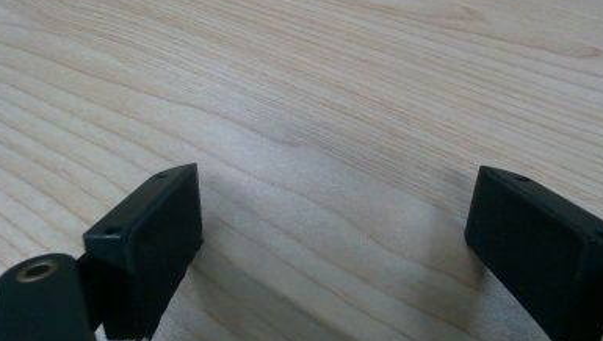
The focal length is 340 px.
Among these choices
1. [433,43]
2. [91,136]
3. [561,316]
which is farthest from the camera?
[433,43]

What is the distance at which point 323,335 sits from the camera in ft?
0.29

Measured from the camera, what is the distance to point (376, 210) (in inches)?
4.12

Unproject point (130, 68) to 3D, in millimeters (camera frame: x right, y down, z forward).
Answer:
(-67, -40, 133)

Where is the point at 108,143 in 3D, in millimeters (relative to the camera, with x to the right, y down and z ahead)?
(-66, -9, 116)

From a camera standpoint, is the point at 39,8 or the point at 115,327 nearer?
the point at 115,327

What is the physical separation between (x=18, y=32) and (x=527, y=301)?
0.659 feet

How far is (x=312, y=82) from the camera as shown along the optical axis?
0.423ft

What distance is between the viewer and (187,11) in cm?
14.8

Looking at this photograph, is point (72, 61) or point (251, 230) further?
point (72, 61)

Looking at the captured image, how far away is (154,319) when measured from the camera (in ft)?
0.23

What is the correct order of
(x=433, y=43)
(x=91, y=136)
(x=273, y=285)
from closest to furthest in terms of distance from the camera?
(x=273, y=285) → (x=91, y=136) → (x=433, y=43)

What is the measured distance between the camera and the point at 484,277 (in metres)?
0.10

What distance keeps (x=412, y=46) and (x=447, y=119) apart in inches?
1.47

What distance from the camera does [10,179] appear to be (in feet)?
0.36

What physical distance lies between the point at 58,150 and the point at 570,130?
178 mm

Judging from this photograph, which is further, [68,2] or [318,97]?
[68,2]

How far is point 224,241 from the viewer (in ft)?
0.33

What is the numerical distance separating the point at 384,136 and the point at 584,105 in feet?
0.25

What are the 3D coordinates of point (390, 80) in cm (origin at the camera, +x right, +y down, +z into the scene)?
(3.4, -3.4, 12.9)

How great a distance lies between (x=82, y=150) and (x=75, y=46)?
0.05m

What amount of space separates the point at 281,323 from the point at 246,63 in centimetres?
9.5

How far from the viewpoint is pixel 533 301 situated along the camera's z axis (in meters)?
0.07
